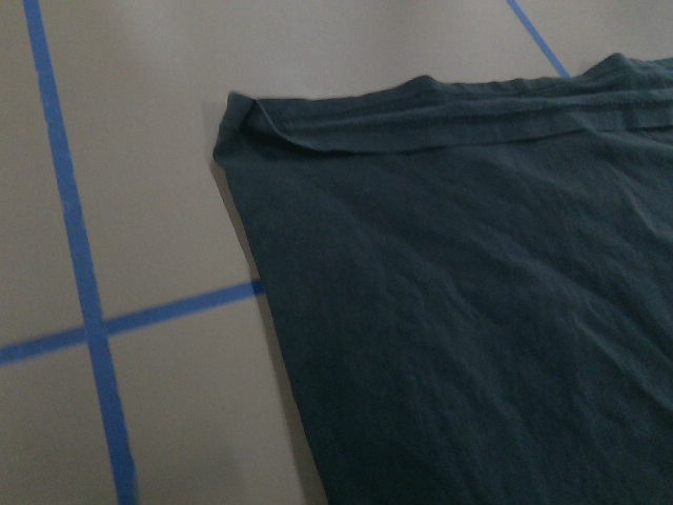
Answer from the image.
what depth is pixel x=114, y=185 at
11.4 inches

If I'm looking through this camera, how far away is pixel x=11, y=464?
8.6 inches

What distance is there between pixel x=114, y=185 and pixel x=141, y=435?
5.7 inches

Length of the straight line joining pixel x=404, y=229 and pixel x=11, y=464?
9.4 inches

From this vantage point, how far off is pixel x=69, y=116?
12.0 inches

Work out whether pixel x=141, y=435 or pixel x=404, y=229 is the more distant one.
pixel x=404, y=229

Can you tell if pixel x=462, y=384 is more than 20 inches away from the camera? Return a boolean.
false

